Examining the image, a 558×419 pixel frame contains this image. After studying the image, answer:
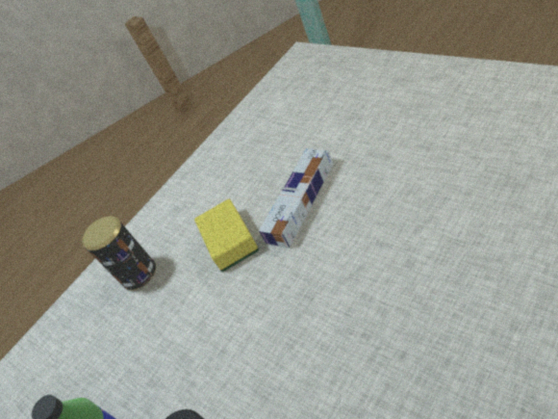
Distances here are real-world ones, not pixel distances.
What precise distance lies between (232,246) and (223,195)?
0.564ft

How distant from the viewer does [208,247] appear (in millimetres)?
858

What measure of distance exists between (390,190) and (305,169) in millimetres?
147

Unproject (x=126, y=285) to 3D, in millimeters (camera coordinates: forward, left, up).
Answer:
(893, 251, -125)

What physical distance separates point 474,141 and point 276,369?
0.480m

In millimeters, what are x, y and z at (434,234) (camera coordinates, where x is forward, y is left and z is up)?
(774, -225, -36)

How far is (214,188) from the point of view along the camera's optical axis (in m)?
1.011

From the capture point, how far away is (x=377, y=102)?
3.327ft

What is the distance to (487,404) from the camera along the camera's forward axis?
23.69 inches

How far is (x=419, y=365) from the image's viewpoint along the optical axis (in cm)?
65.7

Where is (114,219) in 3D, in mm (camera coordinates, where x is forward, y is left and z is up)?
(848, 257, -15)

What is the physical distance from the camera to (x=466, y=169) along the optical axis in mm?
834

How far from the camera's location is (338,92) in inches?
42.36

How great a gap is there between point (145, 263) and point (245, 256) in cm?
16.8

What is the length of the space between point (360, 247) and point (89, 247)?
411mm

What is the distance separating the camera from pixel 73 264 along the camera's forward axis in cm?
245.6

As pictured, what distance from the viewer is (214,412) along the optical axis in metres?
0.710
